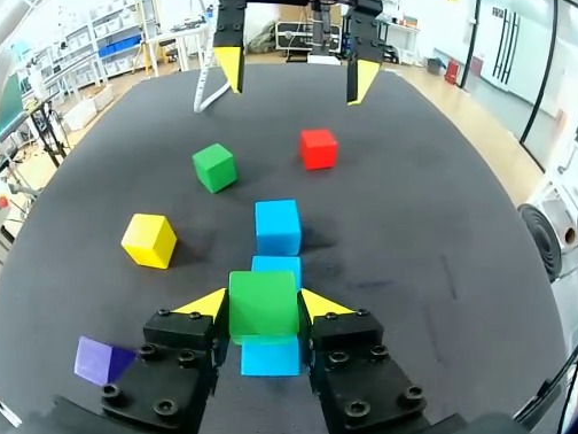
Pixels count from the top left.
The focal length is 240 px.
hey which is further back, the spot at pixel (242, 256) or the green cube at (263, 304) spot at pixel (242, 256)
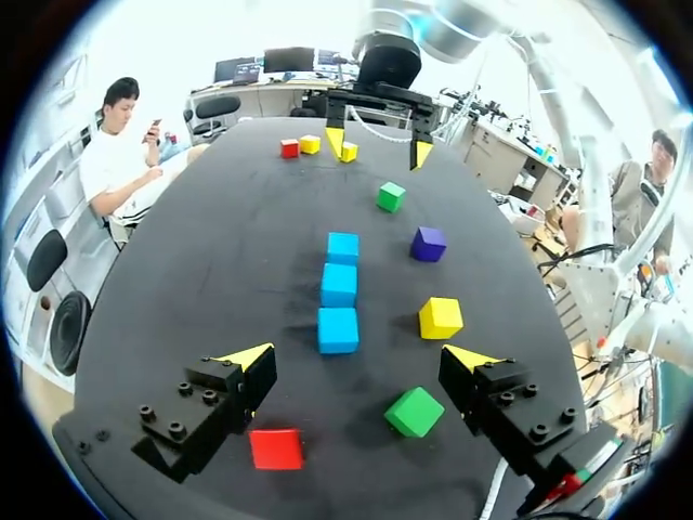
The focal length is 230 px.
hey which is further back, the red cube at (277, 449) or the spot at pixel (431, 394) spot at pixel (431, 394)
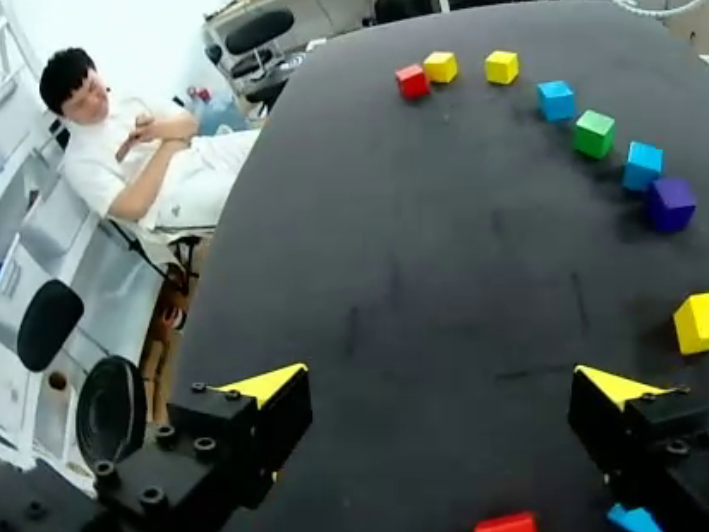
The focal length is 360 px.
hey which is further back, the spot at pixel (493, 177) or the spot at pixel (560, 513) spot at pixel (493, 177)
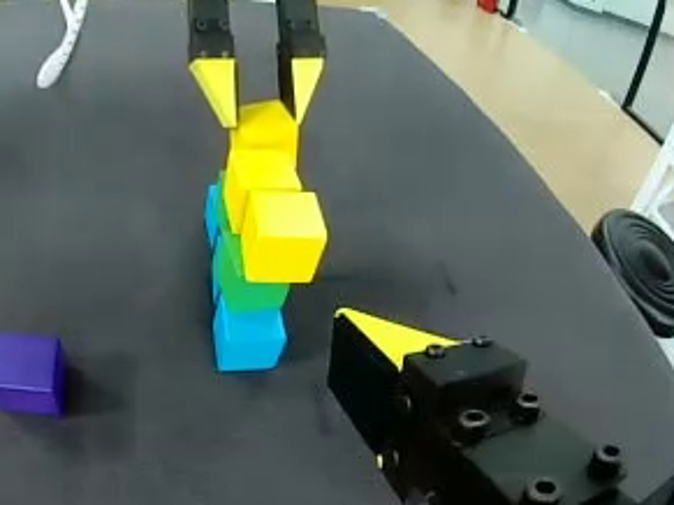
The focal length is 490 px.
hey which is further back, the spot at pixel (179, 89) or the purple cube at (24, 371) spot at pixel (179, 89)
